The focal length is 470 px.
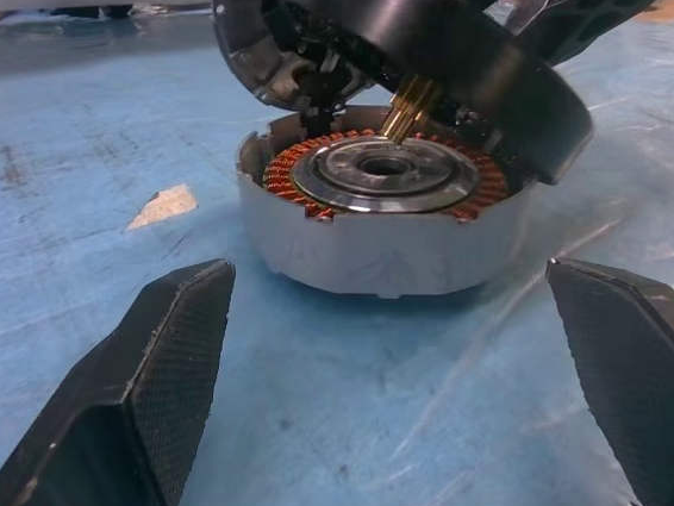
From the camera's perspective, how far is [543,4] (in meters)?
0.097

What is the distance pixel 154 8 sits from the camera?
60.5 cm

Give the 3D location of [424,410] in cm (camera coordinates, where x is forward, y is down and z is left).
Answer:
(11.0, 3.7, -2.1)

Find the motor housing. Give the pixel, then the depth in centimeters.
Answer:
(378, 245), 11.6 centimeters

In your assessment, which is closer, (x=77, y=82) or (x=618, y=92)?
(x=618, y=92)

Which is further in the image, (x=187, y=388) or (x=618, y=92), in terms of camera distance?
(x=618, y=92)

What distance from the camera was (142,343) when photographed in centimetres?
6.7

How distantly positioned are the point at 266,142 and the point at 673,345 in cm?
13.1

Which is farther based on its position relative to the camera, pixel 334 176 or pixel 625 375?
pixel 334 176

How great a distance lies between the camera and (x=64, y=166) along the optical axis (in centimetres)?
22.7

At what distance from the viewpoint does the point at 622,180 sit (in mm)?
202

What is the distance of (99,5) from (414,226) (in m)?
0.622

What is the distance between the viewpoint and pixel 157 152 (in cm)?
23.6

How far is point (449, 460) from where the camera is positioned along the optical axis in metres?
0.100

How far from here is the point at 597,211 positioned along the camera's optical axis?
0.594ft

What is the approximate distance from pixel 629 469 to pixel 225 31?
0.140 m

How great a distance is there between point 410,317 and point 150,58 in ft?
1.223

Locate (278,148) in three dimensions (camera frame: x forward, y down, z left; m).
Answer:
(0.167, -0.037, 0.021)
